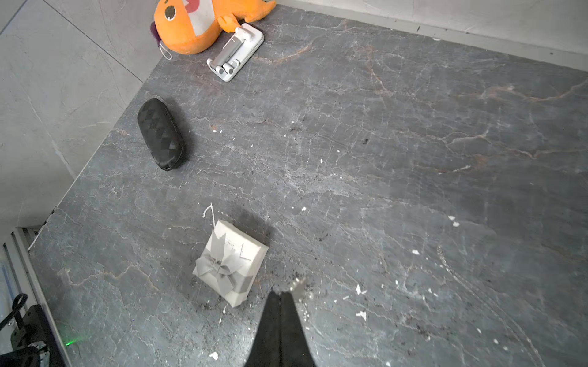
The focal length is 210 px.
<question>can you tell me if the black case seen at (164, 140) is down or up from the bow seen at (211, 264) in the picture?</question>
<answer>Up.</answer>
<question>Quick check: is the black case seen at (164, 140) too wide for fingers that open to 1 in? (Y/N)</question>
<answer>Y.</answer>
